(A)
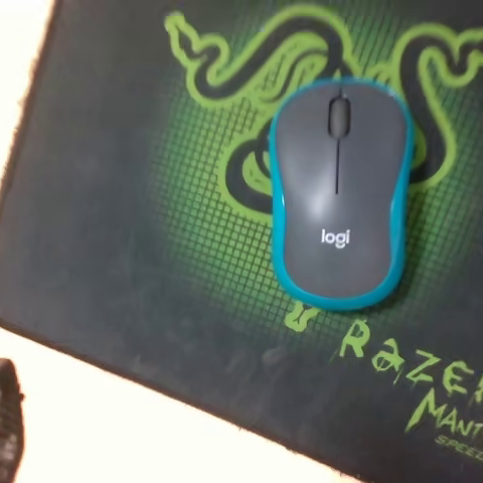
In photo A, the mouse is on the right.
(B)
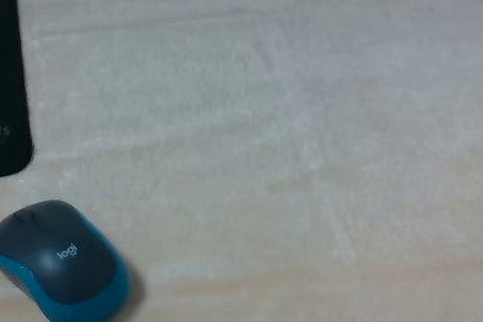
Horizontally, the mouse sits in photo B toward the left.
